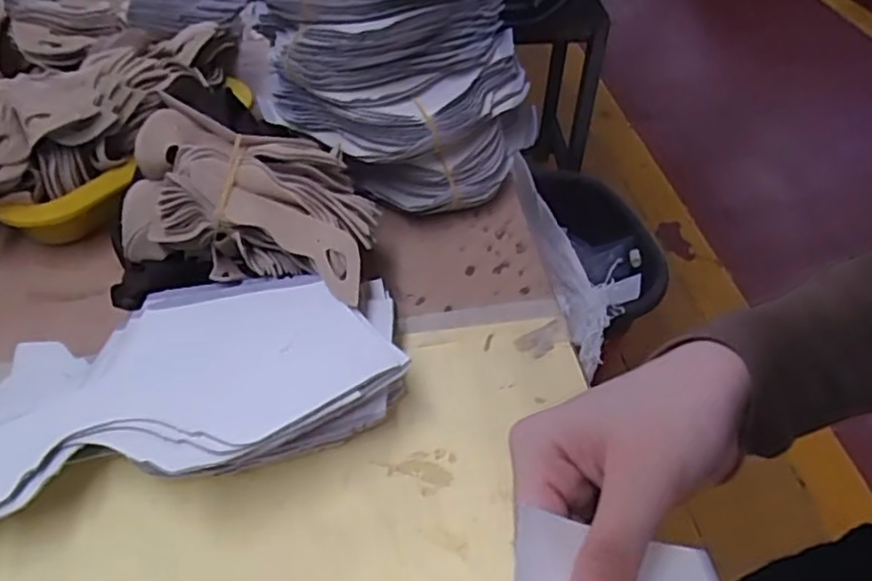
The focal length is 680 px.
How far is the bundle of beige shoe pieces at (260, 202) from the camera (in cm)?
38.1
